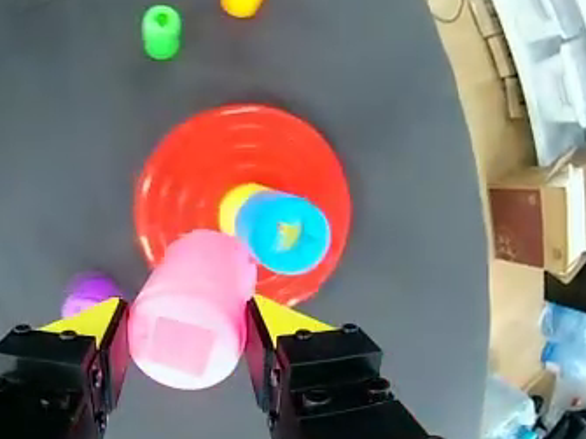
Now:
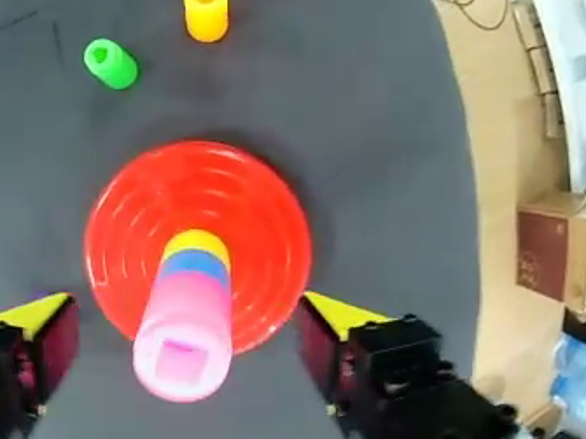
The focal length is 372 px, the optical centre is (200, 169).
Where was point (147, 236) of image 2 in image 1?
[203, 198]
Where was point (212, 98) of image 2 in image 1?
[250, 67]
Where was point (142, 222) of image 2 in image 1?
[197, 185]
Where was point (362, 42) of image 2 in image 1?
[371, 19]
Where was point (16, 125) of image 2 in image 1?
[51, 100]
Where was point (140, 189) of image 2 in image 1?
[194, 152]
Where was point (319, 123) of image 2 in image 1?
[343, 87]
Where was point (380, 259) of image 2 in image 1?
[405, 207]
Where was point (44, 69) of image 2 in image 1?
[80, 44]
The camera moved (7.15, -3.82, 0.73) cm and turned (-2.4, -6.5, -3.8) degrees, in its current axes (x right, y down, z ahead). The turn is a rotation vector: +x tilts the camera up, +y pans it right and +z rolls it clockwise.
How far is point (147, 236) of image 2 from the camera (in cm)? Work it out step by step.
Match in image 1: (203, 198)
Lens distortion: small
Corrected for the turn = (203, 198) rotated by (2.4, 6.5, 3.8) degrees = (244, 184)
Parallax in x = 244 - 147 = 97 px
Pixels from centre = 244 - 200 = 44 px
Depth = (focal length · move right - pixels from centre · move ahead) / parallax = (372 · 7.15 - 44 · 0.73) / 97 = (2659.8 - 32.12) / 97 = 2627.68 / 97 = 27.1 cm
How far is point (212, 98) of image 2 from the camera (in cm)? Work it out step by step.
Match in image 1: (250, 67)
Lens distortion: small
Corrected for the turn = (250, 67) rotated by (2.4, 6.5, 3.8) degrees = (302, 53)
Parallax in x = 302 - 212 = 90 px
Pixels from centre = 302 - 200 = 102 px
Depth = (focal length · move right - pixels from centre · move ahead) / parallax = (372 · 7.15 - 102 · 0.73) / 90 = (2659.8 - 74.46) / 90 = 2585.34 / 90 = 28.7 cm
